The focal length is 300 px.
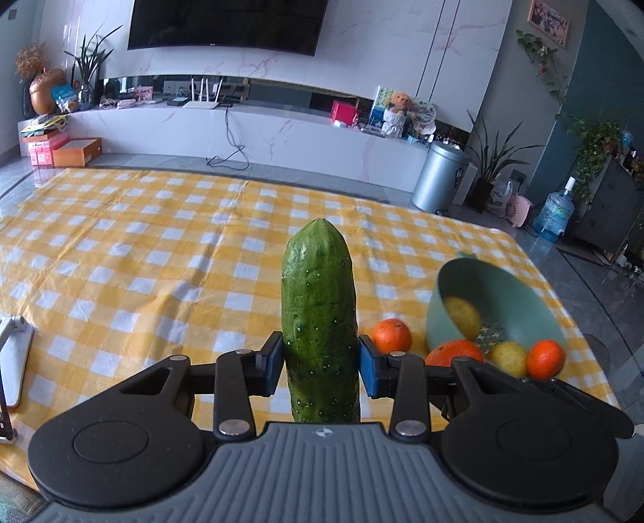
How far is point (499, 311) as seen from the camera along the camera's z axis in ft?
1.25

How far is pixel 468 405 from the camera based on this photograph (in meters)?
0.07

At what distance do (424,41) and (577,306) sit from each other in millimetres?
1904

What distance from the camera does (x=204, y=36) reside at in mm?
1268

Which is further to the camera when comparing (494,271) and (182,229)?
(182,229)

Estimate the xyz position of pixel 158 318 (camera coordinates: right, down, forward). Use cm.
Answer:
(-17.4, 5.3, 28.1)

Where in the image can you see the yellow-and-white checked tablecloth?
(141, 241)

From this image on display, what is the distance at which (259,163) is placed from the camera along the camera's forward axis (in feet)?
5.52

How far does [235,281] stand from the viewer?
35.9 centimetres

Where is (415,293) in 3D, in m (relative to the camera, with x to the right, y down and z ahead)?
(0.133, 0.036, 0.415)

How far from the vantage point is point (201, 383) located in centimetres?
8.9

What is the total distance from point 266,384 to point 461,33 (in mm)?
2221

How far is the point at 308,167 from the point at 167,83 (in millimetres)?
1145

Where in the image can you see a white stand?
[14, 354]

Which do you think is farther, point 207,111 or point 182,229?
point 207,111

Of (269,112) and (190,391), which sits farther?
(269,112)

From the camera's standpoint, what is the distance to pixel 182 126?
1475 mm

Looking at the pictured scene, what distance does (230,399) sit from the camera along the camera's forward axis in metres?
0.07

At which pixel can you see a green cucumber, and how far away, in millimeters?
(317, 317), 118 millimeters

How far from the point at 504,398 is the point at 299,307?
0.272 feet
